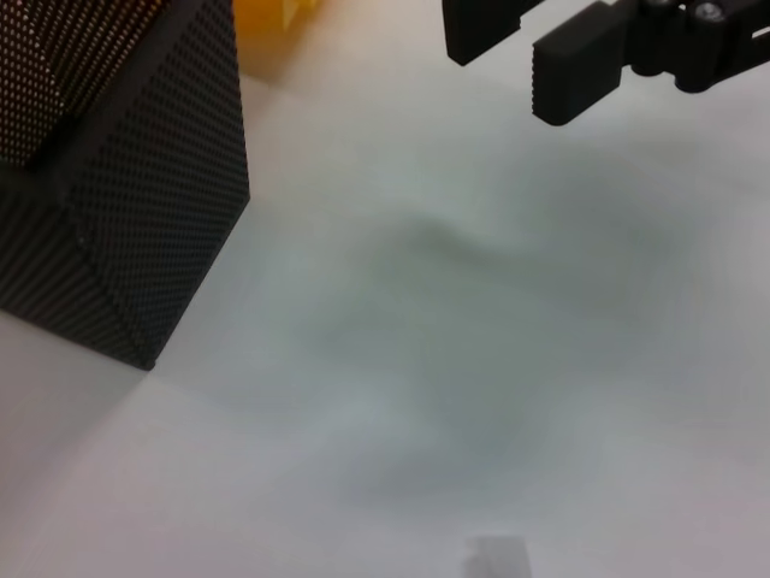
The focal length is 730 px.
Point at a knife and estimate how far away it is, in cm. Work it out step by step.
Position in the image: (493, 558)
Opposite edges: (467, 556), (528, 556)
Span in pixels = 528 − 467 = 61 px
Actual span ≈ 1.8 cm
Depth = focal length × actual span ÷ span in pixels = 730 × 1.8 ÷ 61 = 21.5 cm
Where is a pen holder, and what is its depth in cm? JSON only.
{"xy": [122, 205], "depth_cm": 16.3}
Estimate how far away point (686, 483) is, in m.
0.23
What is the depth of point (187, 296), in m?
0.23
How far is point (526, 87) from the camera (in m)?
0.30
